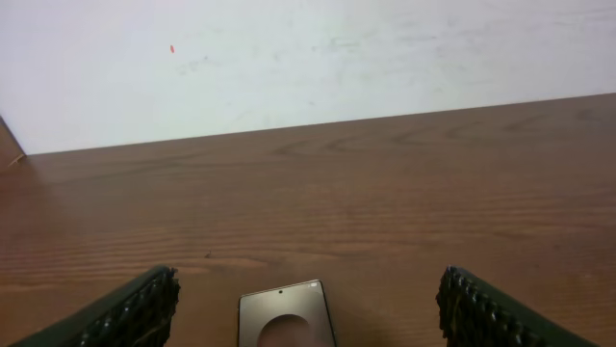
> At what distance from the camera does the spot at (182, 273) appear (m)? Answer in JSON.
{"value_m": 0.318}
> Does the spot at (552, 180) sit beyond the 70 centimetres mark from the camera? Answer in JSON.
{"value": false}
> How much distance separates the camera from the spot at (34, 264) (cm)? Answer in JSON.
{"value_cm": 34.8}
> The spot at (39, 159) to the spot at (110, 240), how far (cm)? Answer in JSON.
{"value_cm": 37.3}
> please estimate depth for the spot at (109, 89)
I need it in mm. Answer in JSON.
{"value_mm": 551}
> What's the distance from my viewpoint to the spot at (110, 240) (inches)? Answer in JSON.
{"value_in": 14.6}
